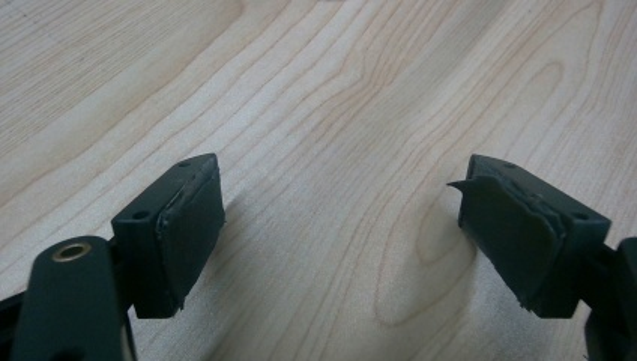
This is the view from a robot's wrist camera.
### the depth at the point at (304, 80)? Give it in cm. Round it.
13 cm

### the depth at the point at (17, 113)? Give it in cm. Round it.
12 cm

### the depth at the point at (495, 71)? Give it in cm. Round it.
13 cm

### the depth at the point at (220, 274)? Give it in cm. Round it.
9 cm

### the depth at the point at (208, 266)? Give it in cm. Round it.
10 cm

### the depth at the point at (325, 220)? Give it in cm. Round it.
10 cm

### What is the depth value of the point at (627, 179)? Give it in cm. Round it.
11 cm

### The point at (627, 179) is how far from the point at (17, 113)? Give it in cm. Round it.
22 cm

